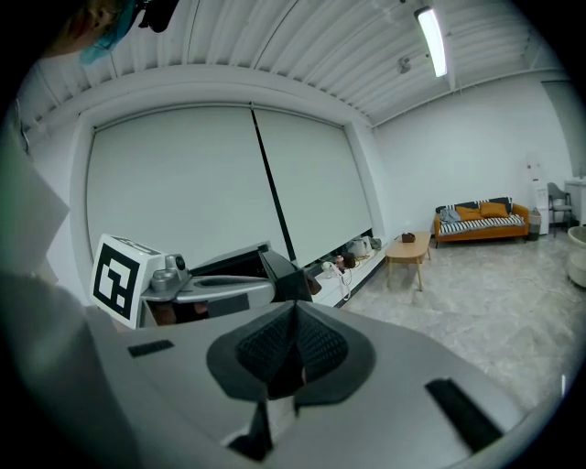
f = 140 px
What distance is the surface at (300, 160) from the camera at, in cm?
About 160.3 centimeters.
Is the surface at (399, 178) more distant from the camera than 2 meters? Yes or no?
Yes.
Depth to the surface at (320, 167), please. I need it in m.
About 1.775 meters.
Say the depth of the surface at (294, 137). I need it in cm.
About 157.8 centimeters.
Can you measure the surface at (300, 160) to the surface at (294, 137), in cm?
About 34.1 centimeters.
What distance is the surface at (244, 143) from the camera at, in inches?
About 48.7 inches.
